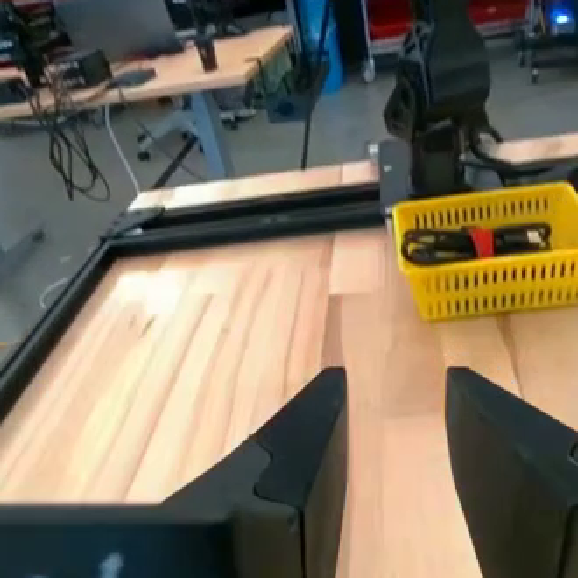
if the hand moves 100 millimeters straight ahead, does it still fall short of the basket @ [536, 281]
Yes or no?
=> Yes.
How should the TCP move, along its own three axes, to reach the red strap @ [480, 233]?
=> Right: 91 millimeters, down: 48 millimeters, forward: 334 millimeters.
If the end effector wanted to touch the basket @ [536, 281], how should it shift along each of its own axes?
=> Right: 129 millimeters, down: 77 millimeters, forward: 304 millimeters.
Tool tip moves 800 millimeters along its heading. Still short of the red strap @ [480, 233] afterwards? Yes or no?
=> No.
